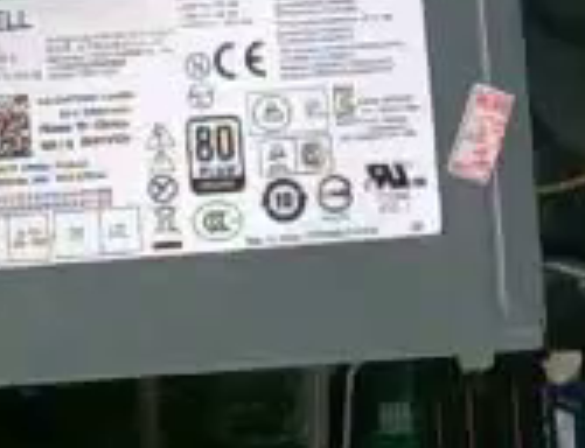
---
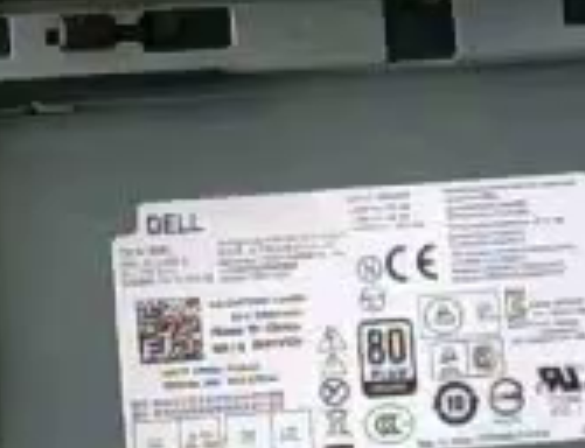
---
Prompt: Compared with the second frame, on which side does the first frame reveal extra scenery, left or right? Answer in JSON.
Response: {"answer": "right"}

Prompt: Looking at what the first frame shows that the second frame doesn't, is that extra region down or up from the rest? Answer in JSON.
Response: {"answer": "down"}

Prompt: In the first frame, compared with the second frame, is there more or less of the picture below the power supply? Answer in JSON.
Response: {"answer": "more"}

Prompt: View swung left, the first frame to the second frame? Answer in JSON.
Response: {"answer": "yes"}

